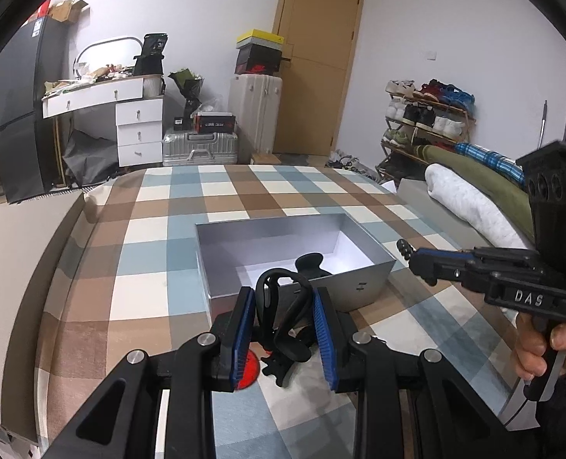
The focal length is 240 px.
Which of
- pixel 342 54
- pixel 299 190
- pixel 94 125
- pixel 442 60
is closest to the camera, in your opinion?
pixel 299 190

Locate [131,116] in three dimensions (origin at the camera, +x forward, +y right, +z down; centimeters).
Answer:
(121.9, -100.8, -75.6)

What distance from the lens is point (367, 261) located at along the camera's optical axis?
0.839 feet

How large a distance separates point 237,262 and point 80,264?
20.8 cm

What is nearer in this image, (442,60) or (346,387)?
(346,387)

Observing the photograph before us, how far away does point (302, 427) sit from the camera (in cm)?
13.1

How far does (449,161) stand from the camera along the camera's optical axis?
0.419m

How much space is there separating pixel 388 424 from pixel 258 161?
1.532 metres

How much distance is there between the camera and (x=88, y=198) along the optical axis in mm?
311

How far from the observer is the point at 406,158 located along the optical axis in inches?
62.63

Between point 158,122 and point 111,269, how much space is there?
1.502m

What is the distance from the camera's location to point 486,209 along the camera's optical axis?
13.12 inches

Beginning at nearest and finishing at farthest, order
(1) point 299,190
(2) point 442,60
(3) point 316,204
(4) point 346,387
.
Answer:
(4) point 346,387 → (3) point 316,204 → (1) point 299,190 → (2) point 442,60

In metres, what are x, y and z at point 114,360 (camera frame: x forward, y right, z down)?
(0.140, -0.143, 0.109)

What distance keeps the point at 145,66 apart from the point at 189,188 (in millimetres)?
1422

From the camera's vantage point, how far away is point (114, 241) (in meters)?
0.266

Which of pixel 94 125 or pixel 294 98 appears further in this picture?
pixel 294 98

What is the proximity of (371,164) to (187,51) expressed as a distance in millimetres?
1907

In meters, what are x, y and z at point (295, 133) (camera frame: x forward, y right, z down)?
(2.252, 0.129, -0.961)

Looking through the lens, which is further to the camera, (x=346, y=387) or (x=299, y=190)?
(x=299, y=190)

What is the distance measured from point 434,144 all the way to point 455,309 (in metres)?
1.495

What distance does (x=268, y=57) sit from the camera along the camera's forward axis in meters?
1.425

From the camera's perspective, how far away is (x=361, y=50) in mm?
1830
